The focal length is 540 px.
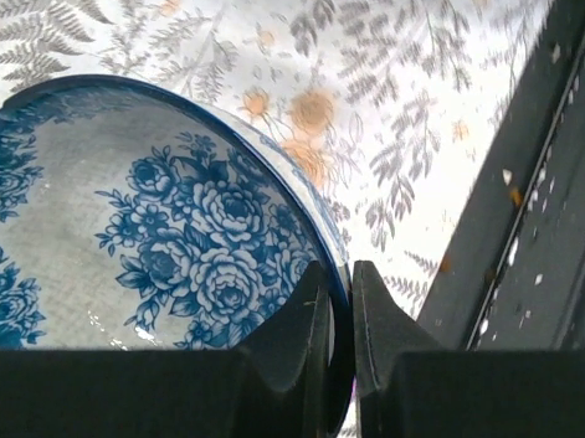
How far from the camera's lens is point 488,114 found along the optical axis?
0.329 metres

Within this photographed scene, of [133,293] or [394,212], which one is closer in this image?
[133,293]

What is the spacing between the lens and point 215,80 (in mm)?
366

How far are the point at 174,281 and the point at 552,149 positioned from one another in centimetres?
24.8

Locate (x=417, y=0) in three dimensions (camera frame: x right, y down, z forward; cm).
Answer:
(8.6, -15.0, 35.3)

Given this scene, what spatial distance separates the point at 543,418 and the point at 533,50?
35.7 cm

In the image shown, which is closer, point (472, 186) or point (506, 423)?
point (506, 423)

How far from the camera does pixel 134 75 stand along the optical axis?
1.237 ft

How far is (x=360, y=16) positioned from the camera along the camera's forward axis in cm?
35.8

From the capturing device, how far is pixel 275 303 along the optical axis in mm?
176

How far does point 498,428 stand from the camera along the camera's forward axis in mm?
31

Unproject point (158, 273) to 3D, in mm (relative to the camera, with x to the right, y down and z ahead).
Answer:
(-44, 18, 186)

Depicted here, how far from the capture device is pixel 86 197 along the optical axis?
0.566 ft

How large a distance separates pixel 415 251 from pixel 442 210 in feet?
0.101

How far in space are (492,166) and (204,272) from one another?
217mm

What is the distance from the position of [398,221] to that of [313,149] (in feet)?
0.235

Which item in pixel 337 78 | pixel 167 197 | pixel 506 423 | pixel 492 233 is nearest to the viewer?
pixel 506 423

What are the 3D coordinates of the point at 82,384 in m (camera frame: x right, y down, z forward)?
(-0.013, 0.010, 0.035)

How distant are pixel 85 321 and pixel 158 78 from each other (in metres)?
0.231

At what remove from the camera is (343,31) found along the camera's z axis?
35.8 cm

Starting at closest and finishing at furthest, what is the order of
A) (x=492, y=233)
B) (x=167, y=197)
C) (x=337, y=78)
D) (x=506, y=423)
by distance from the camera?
(x=506, y=423)
(x=167, y=197)
(x=492, y=233)
(x=337, y=78)

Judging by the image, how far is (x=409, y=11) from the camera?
352 mm
